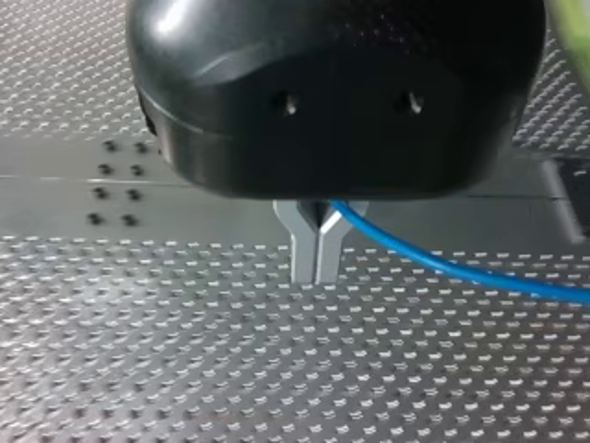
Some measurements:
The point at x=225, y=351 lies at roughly 43.8 cm from the camera.
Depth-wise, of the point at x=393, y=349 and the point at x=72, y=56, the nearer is the point at x=393, y=349.
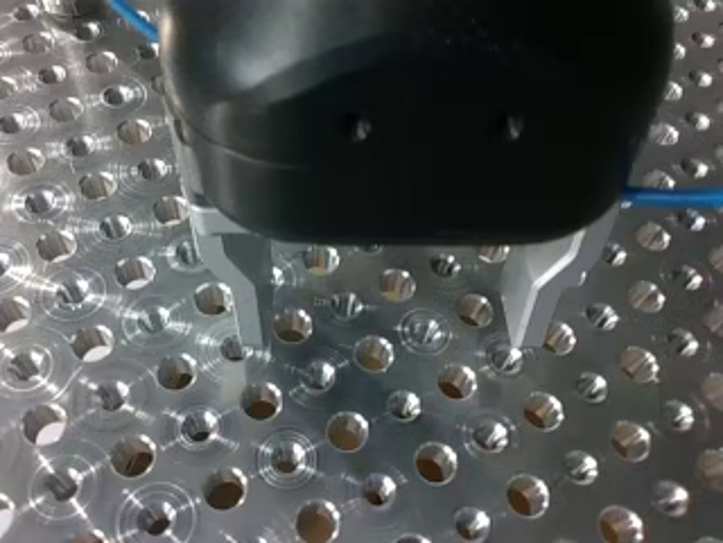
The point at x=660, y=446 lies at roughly 15.6 cm from the camera.
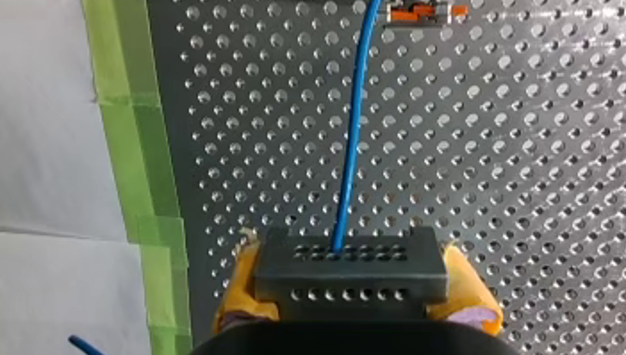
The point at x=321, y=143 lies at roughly 40.9 cm from the camera.
